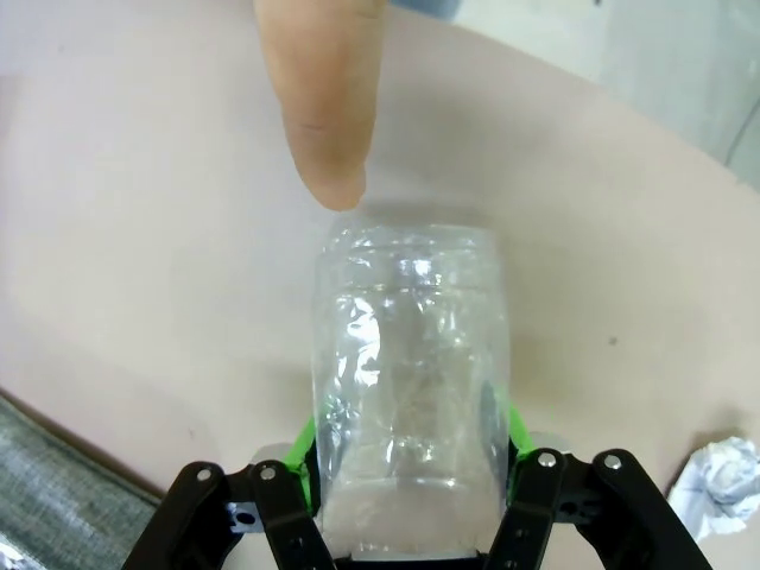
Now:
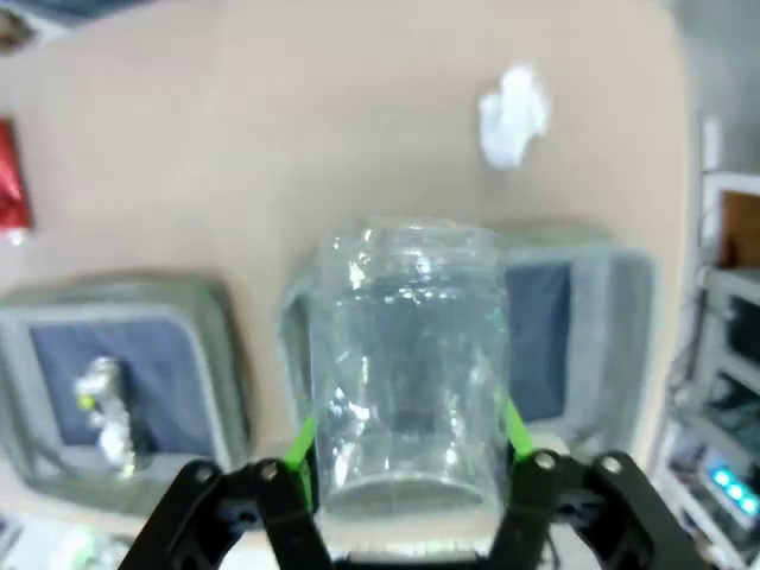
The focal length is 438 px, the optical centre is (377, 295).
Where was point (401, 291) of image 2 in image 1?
moved
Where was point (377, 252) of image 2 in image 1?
moved
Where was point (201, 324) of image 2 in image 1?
out of view
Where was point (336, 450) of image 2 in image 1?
moved
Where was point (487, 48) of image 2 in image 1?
[746, 364]
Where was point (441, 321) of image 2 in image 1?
moved
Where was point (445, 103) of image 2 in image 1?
[659, 433]
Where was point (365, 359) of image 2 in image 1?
moved
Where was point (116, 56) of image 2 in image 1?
[148, 65]
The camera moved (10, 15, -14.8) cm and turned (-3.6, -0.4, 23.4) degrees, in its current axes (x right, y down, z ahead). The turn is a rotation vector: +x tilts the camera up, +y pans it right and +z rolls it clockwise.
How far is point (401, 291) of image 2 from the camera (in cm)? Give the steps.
Same point in image 1: it moved, so can't triangulate
Estimated depth ≈ 12.0 cm
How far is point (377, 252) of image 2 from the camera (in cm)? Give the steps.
Same point in image 1: it moved, so can't triangulate
Estimated depth ≈ 12.2 cm
